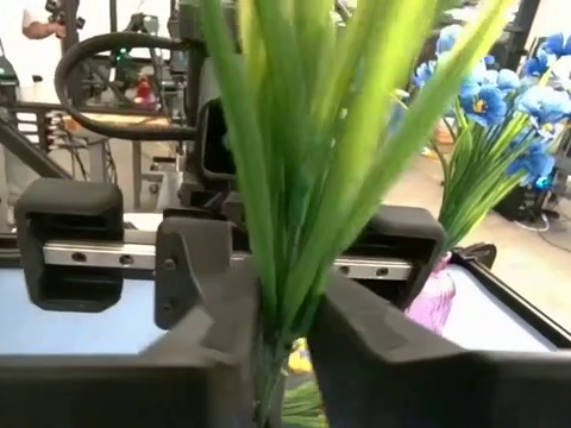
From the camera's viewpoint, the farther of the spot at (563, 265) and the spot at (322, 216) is the spot at (563, 265).
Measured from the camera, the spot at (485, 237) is 3.181 m away.
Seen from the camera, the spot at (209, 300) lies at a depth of 0.076 m.
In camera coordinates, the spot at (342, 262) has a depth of 0.185 m.
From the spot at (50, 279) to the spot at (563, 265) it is 3.394 m.
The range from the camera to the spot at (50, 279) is 0.167 m.
